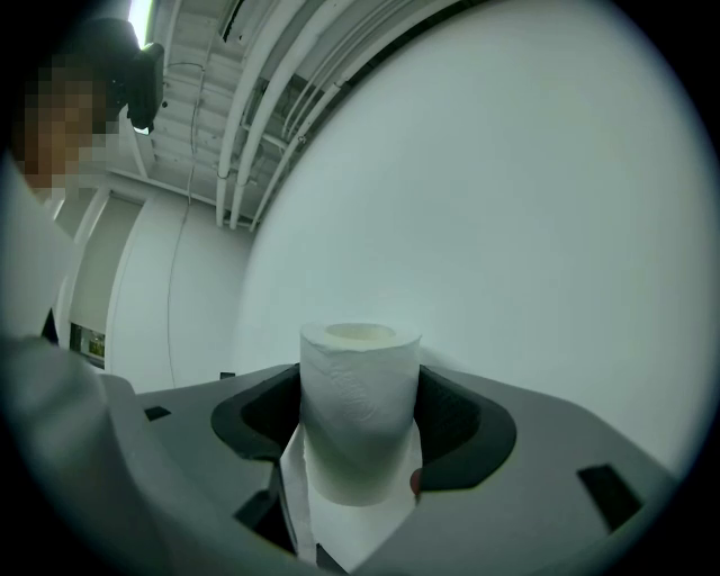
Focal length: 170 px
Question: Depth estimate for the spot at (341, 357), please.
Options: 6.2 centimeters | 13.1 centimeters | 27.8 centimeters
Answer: 6.2 centimeters

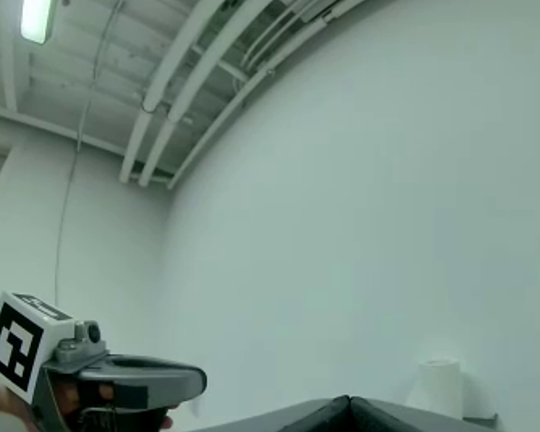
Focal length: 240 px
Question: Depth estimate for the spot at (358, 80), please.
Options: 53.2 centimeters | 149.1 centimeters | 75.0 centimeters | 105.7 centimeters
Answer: 75.0 centimeters

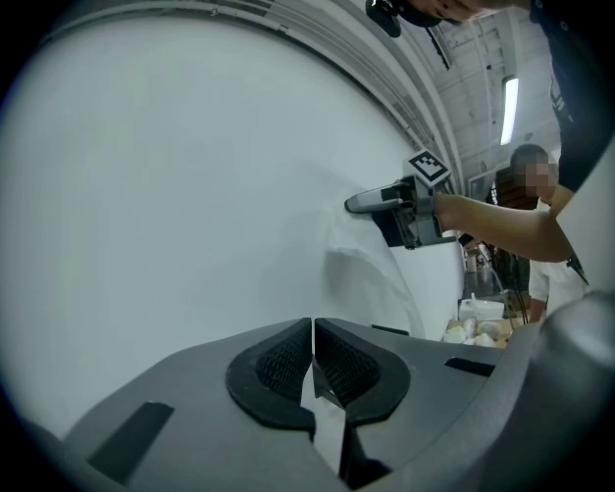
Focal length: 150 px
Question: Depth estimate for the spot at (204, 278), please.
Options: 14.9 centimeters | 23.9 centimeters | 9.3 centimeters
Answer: 14.9 centimeters

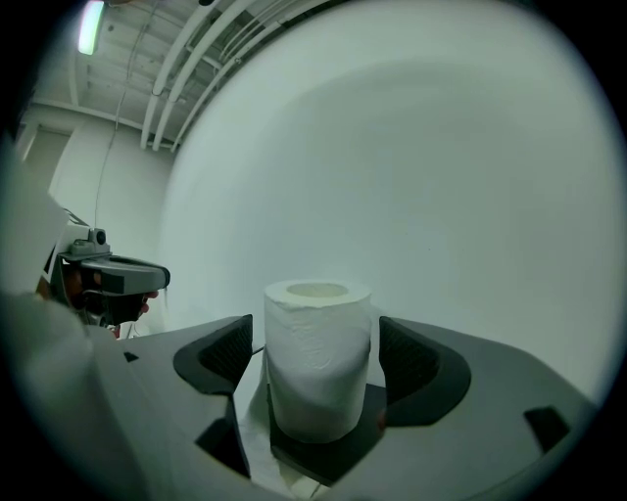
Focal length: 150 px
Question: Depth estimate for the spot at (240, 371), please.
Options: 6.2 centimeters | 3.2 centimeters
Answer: 6.2 centimeters

